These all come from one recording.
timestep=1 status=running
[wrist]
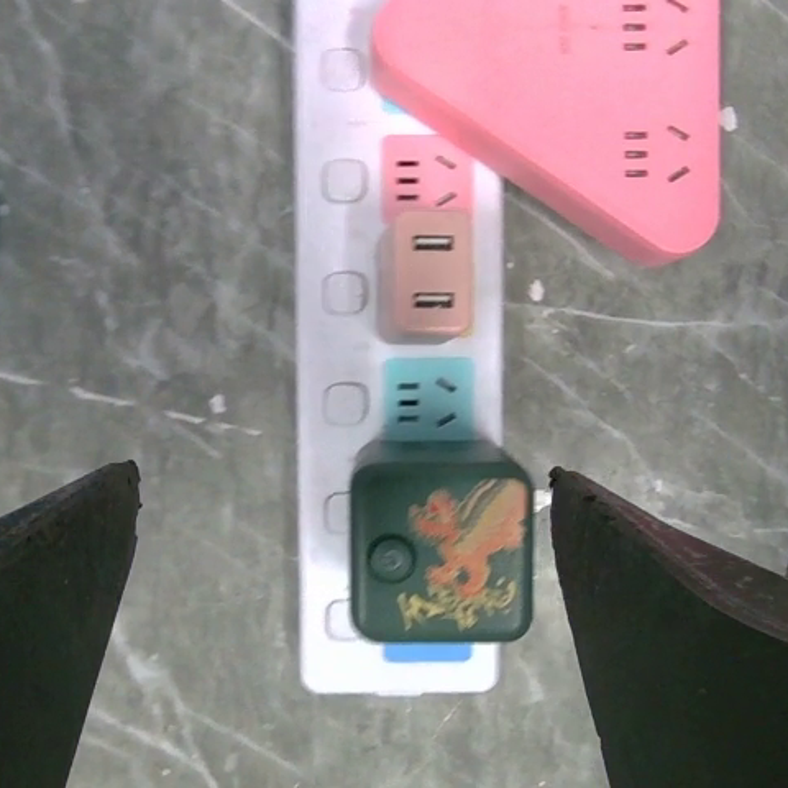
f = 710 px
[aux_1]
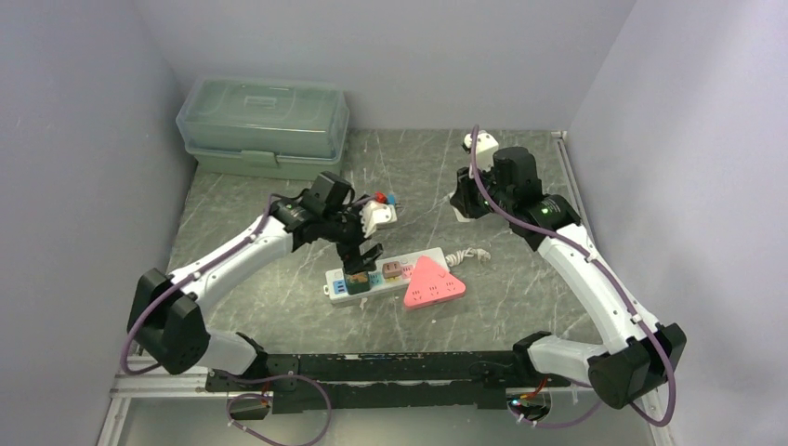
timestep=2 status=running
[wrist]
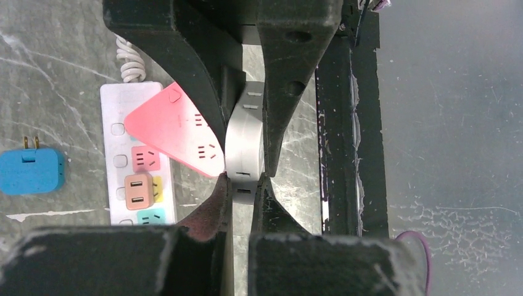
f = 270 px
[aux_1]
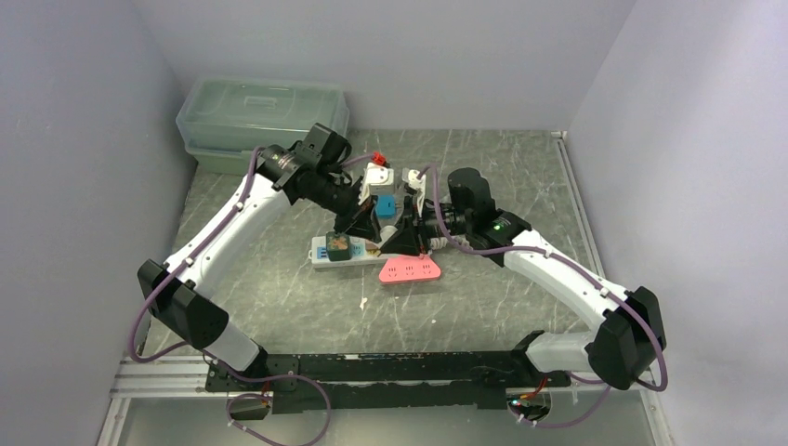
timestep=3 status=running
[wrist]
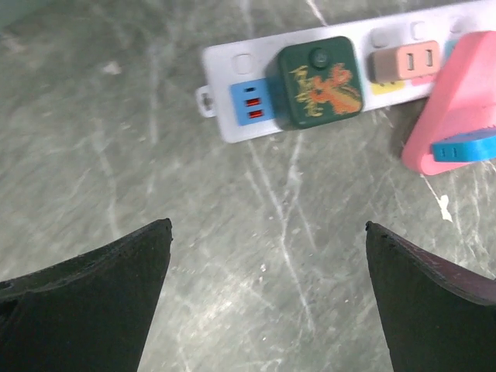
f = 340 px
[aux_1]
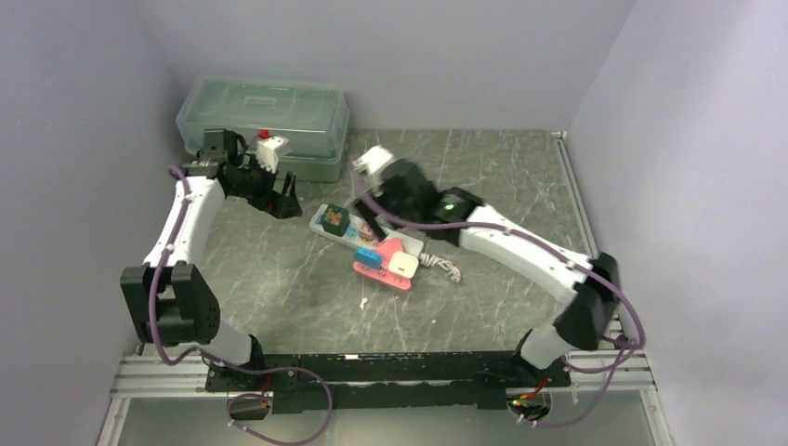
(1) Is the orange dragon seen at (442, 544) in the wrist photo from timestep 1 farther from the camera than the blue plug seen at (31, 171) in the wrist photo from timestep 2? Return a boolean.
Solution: false
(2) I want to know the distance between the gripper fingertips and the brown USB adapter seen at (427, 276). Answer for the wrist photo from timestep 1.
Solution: roughly 0.094 m
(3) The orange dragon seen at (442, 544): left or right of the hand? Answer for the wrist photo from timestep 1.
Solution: right
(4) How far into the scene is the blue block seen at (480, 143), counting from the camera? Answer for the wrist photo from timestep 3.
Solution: roughly 0.249 m
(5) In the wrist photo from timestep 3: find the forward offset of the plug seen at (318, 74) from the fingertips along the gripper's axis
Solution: roughly 0.125 m
